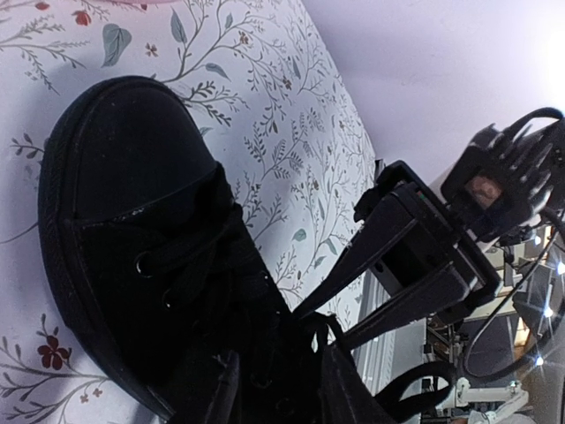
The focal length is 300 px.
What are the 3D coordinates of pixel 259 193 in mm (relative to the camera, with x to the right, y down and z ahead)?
(-15, -11, 223)

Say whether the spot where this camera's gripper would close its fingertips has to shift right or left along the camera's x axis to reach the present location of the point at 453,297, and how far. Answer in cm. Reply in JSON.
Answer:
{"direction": "right", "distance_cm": 8.9}

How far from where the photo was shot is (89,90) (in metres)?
0.088

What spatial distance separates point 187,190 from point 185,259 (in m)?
0.026

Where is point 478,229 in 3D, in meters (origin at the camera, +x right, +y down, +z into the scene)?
(0.126, 0.014, 0.162)

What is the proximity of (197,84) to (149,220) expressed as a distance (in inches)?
5.09

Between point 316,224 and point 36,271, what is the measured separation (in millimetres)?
243

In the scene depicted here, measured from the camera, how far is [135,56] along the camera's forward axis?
145 mm

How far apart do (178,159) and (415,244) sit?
128mm

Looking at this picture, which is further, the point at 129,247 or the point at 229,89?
the point at 229,89

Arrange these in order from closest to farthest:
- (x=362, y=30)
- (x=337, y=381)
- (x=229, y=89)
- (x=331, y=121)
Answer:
(x=337, y=381), (x=229, y=89), (x=331, y=121), (x=362, y=30)

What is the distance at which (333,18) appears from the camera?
49.4cm

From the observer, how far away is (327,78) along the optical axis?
1.467 feet

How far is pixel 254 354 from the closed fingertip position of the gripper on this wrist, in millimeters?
14

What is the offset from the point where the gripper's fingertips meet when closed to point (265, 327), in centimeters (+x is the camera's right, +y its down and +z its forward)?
(-0.6, -0.6, 1.7)

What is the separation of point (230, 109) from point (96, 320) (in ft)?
0.571

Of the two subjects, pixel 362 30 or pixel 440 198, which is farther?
pixel 362 30

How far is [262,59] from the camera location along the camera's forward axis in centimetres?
27.5

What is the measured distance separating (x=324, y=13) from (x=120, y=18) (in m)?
0.473

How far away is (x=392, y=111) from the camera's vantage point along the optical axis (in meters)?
0.599

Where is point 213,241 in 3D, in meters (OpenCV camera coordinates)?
(-0.023, 0.012, 0.103)

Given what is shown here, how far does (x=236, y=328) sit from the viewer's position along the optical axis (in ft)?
0.349

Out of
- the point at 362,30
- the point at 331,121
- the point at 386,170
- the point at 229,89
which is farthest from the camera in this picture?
the point at 362,30

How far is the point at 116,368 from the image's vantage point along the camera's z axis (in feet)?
0.280

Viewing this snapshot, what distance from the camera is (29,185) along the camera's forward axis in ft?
0.293

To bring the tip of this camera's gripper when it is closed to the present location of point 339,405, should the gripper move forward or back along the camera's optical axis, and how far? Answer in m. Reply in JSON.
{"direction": "back", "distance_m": 0.028}
